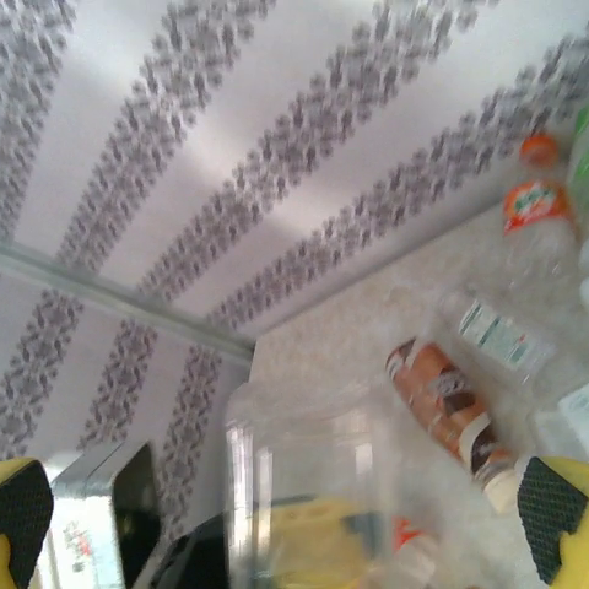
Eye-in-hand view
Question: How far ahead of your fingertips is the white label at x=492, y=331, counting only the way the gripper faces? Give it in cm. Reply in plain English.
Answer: Along where the gripper points, the separation between its tips and the white label at x=492, y=331 is 26.2 centimeters.

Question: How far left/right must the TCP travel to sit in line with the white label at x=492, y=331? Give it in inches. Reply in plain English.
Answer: In the left-right direction, the white label at x=492, y=331 is displaced from the claw by 6.5 inches right.

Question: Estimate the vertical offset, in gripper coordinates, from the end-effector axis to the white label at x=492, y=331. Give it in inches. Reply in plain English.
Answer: For the arm to point straight at the white label at x=492, y=331, its up/down shift in the tool frame is 4.6 inches down.

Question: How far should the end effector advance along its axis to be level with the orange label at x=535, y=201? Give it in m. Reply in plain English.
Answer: For the fingertips to be even with the orange label at x=535, y=201, the arm must advance 0.326 meters.

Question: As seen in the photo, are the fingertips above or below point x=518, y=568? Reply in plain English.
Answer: In the photo, the fingertips are above point x=518, y=568.

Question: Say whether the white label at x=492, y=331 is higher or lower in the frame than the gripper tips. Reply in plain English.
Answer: In the frame, the white label at x=492, y=331 appears higher than the gripper tips.

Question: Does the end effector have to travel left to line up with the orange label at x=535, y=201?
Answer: Nope.

